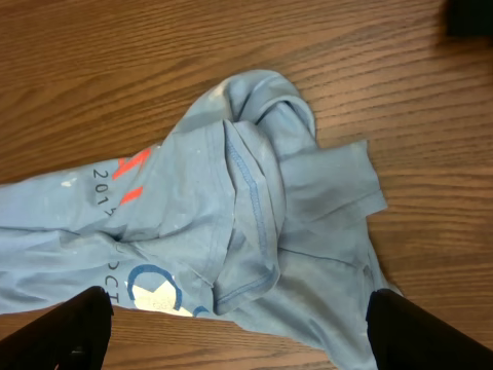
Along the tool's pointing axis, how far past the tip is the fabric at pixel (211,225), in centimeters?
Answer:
The fabric at pixel (211,225): 18.2 cm.
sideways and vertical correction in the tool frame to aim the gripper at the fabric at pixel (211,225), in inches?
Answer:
Go 1.0 in to the left and 3.4 in down.
